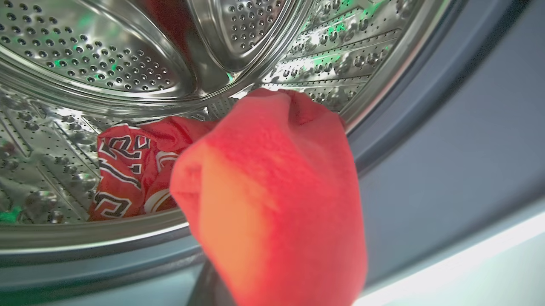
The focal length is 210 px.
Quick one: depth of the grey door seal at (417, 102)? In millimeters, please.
Depth: 126 millimeters.
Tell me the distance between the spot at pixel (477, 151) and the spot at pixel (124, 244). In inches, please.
It comes to 8.5 inches.
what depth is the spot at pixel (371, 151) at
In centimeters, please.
14.7 centimeters or so.
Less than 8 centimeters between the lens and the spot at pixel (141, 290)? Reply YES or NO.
NO
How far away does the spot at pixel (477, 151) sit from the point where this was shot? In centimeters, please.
About 9.7 centimeters from the camera.
